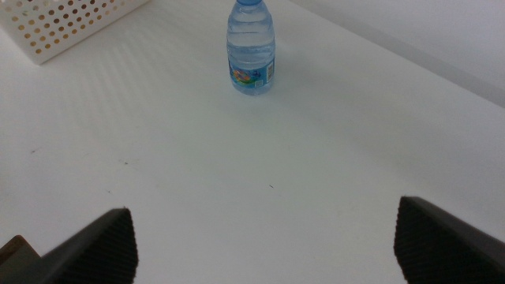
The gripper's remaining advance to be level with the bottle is 14.9 in.
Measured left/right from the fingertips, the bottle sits 0.3 in to the left.
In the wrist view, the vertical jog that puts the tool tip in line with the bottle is 1.1 in up.
